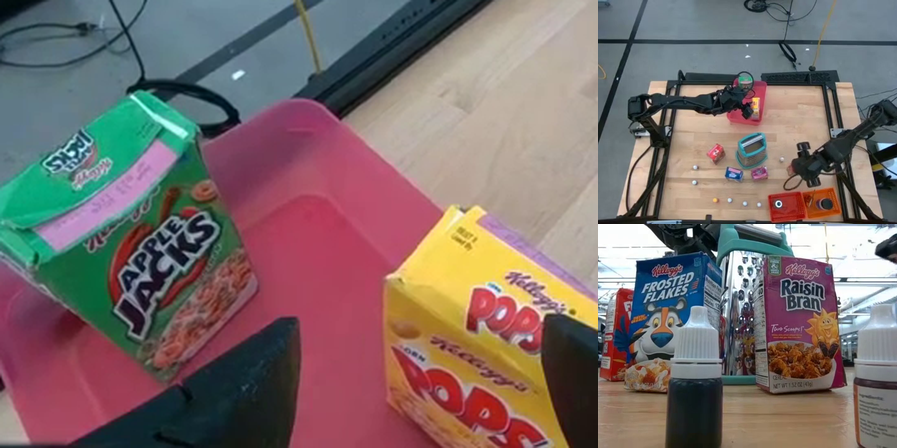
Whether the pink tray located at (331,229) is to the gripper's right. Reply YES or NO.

NO

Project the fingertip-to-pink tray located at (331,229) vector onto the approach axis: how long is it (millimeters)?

Approximately 200 mm

